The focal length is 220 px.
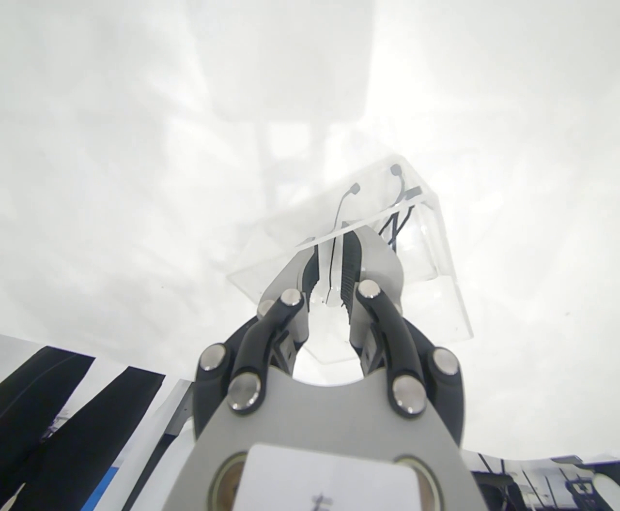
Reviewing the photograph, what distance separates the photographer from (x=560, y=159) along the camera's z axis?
10.1 cm

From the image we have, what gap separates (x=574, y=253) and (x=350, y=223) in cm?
13.7

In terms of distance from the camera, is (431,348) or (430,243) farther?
(430,243)

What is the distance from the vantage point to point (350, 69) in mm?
86

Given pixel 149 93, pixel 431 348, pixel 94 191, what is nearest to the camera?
pixel 431 348

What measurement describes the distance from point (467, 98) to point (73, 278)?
0.934ft

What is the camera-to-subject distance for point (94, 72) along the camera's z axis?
91mm

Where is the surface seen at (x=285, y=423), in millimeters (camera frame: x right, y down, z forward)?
(-11, 46, 54)

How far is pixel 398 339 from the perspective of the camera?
70 mm

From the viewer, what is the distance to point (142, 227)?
0.450 ft

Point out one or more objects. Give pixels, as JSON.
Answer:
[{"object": "zip tie", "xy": [335, 223]}, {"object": "clear block", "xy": [435, 271]}]

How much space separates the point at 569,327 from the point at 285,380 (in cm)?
23.5

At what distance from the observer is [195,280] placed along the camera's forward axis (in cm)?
16.5

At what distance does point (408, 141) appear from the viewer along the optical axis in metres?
0.100

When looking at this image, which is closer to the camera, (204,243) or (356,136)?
(356,136)

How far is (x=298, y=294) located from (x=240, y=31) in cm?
10.3

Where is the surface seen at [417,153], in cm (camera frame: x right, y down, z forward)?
(4.3, -4.1, 10.3)

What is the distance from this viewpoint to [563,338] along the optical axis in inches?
7.12
